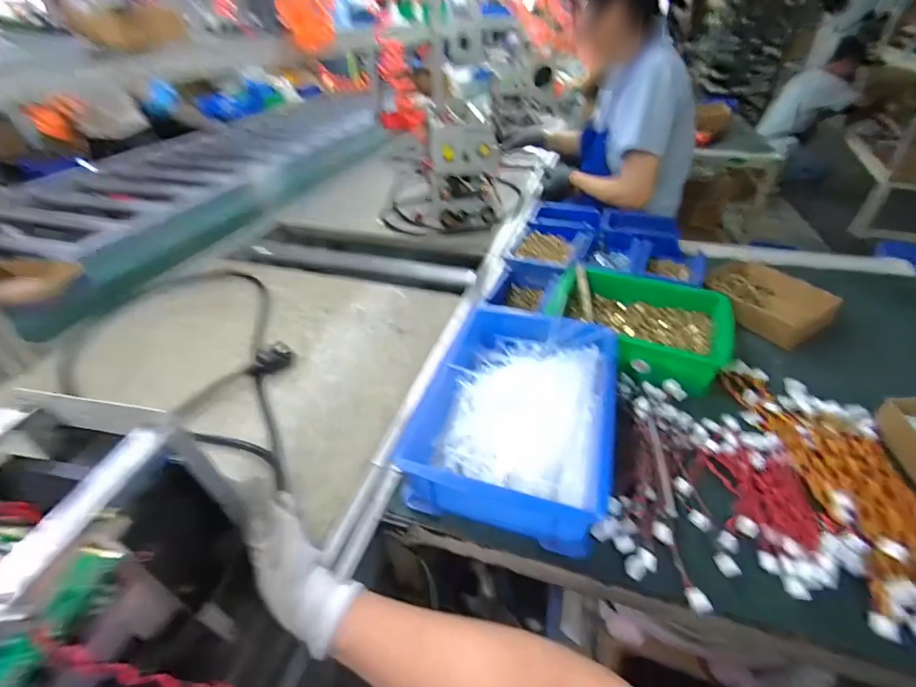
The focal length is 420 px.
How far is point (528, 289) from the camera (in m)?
0.636
